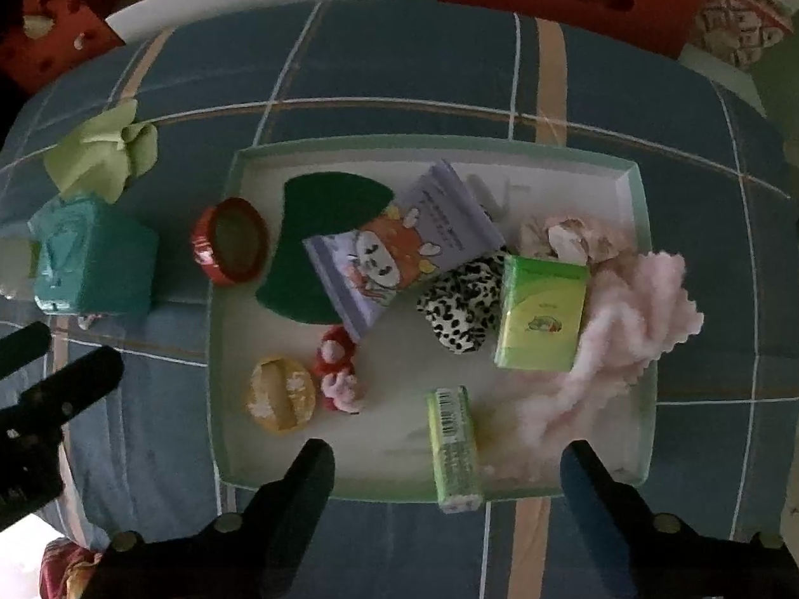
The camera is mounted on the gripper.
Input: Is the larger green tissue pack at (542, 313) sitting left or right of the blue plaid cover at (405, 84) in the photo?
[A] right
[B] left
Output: A
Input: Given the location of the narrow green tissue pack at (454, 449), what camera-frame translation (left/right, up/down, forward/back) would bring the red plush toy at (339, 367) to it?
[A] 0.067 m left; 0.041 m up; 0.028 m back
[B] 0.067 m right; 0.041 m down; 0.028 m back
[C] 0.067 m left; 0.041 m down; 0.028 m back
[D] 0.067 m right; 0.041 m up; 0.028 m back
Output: B
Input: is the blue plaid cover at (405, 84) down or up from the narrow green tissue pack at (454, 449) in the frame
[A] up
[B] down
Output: A
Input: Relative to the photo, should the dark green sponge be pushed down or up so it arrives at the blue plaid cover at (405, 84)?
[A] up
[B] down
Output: A
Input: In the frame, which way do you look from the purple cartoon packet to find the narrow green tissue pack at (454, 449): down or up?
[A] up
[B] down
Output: B
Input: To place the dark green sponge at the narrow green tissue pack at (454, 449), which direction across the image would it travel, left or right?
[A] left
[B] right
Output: B
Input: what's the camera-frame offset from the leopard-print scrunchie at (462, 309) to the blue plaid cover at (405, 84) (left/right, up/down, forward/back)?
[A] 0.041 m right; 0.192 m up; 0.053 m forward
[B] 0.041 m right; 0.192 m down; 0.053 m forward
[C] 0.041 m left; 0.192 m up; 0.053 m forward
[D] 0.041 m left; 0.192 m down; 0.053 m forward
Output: C
